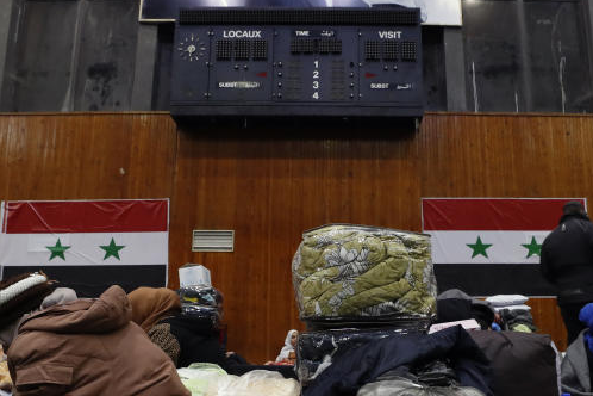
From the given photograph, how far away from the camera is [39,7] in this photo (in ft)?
28.8

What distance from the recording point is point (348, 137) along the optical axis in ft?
22.1

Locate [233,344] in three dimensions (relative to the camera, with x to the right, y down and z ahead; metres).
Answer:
(-0.70, 1.66, 6.16)

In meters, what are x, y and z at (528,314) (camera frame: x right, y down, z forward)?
(1.83, 0.92, 4.19)

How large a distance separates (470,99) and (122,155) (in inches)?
186

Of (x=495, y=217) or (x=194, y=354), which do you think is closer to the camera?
(x=194, y=354)

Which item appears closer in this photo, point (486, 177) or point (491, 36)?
point (486, 177)

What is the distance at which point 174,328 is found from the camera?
12.5 ft

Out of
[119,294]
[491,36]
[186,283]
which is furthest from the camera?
[491,36]

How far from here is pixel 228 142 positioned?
681 centimetres

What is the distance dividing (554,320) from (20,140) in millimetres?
6601

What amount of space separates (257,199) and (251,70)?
1435 mm

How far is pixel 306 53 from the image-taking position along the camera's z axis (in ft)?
20.9

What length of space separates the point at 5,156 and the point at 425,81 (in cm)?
547

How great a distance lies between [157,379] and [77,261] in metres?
4.69

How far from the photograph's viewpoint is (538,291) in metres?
5.99

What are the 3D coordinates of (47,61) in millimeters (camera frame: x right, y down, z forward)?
(-3546, -1902, 8489)

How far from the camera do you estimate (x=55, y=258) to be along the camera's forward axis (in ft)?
21.2

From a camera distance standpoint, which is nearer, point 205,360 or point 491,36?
point 205,360

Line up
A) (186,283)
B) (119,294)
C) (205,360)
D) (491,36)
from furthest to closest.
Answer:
(491,36) > (186,283) > (205,360) > (119,294)

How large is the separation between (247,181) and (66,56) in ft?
12.2

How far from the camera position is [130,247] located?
6466mm

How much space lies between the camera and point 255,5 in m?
7.92
